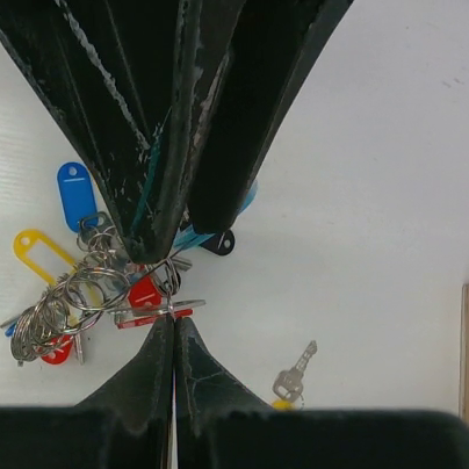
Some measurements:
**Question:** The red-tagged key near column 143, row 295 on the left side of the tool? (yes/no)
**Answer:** Yes.

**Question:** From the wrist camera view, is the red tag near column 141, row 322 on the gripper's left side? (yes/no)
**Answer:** Yes.

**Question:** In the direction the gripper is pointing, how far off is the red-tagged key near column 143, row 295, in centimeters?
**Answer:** 9.9

